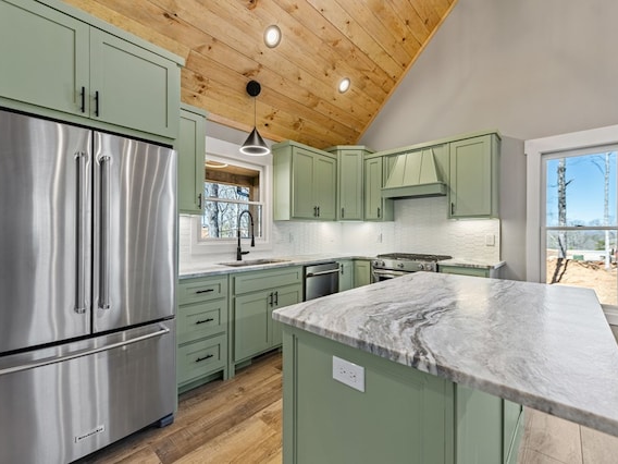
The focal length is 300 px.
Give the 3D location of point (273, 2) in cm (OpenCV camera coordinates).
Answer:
(-31, -199, 262)

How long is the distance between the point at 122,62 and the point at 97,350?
66.0 inches

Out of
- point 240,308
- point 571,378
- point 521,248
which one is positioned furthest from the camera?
point 521,248

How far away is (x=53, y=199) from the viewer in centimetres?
148

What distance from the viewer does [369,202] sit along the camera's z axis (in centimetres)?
428

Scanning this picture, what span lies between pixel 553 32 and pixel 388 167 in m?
2.11

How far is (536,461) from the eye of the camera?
5.89 feet

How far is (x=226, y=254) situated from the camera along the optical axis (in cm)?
340

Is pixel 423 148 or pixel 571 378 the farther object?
pixel 423 148

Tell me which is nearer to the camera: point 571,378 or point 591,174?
point 571,378

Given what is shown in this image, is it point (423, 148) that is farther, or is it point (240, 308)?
point (423, 148)

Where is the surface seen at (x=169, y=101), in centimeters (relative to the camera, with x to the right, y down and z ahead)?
(-95, -88, 201)

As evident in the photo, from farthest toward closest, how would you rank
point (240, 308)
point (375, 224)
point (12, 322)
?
1. point (375, 224)
2. point (240, 308)
3. point (12, 322)

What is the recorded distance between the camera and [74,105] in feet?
5.18

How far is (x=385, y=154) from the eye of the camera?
414cm

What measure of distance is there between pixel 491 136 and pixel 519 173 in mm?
550

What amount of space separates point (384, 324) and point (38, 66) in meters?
2.04

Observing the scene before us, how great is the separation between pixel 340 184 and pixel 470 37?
2345 millimetres

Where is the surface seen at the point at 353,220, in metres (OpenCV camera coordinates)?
(0.62, -0.16, 4.33)

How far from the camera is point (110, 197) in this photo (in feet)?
5.53

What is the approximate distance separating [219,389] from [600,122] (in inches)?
169

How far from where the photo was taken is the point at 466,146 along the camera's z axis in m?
3.47

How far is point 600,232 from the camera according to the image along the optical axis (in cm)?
311
